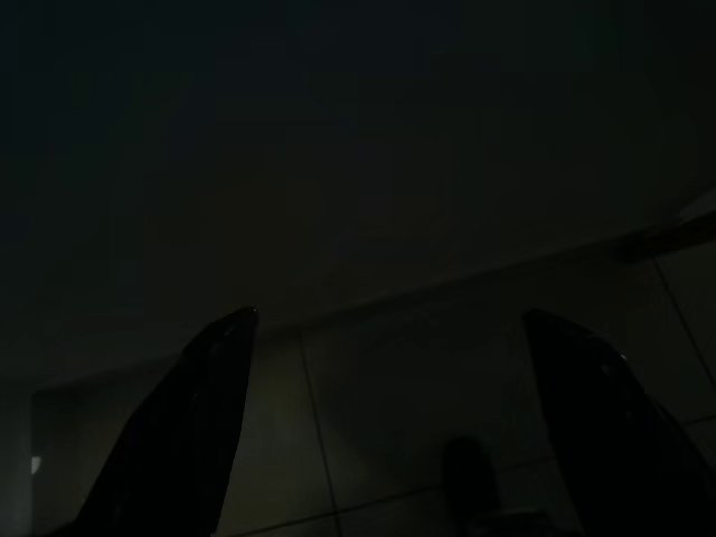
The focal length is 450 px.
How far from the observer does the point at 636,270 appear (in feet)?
2.140

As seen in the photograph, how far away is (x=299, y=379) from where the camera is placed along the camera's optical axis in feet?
2.173

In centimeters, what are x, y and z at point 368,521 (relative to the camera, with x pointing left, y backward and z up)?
(-1.4, -61.1, -34.7)

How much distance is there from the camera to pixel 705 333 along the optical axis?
2.057 feet

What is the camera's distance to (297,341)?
0.676 metres

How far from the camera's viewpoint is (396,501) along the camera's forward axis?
0.616 meters

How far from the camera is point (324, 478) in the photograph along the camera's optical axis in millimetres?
630

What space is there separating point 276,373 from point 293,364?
2.9cm

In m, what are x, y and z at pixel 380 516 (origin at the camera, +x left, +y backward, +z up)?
(-0.031, -0.613, -0.340)

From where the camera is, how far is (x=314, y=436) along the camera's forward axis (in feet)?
2.115

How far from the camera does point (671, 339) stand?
62.9cm

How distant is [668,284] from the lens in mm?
643

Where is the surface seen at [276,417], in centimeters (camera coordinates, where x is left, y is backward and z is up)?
(11.9, -65.6, -21.8)
